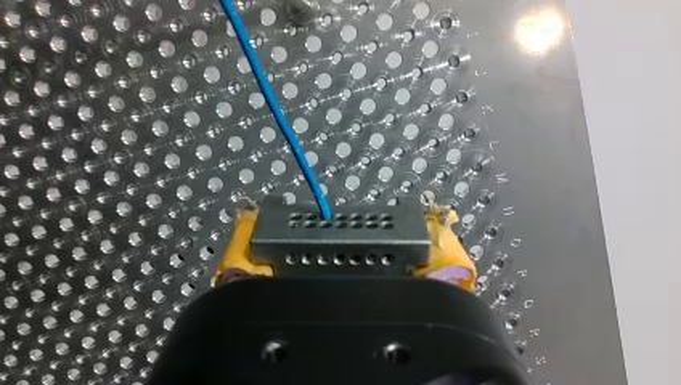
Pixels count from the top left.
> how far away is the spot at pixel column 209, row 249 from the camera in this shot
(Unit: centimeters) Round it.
31 centimeters
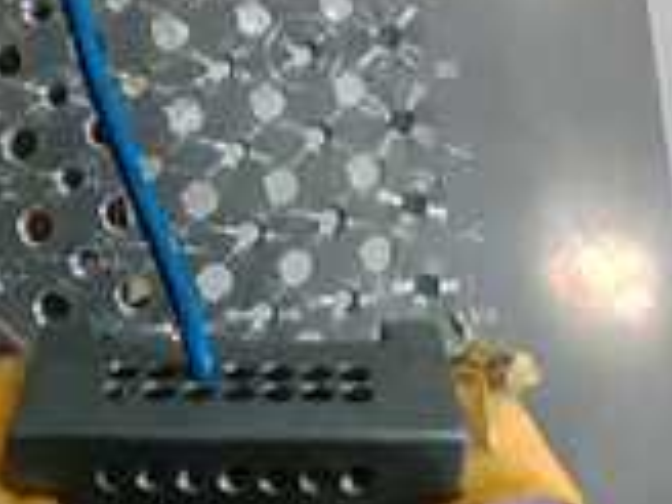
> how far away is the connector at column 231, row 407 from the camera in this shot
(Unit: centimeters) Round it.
11 centimeters
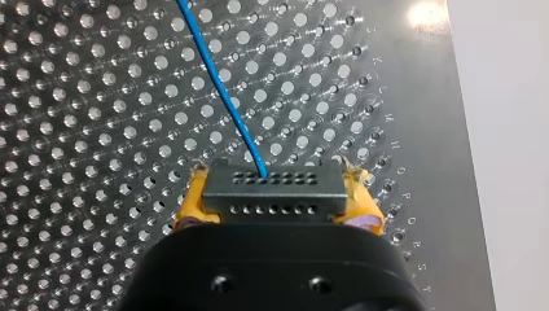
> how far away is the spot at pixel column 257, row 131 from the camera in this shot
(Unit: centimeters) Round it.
30 centimeters
